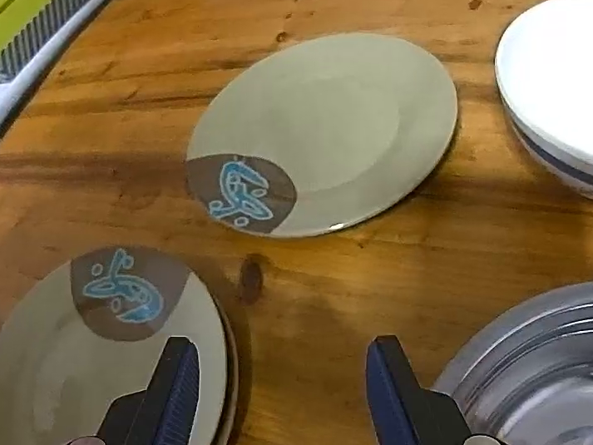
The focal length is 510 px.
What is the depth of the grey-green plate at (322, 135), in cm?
26.8
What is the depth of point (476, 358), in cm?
14.7
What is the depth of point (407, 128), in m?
0.250
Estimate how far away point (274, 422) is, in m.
0.200
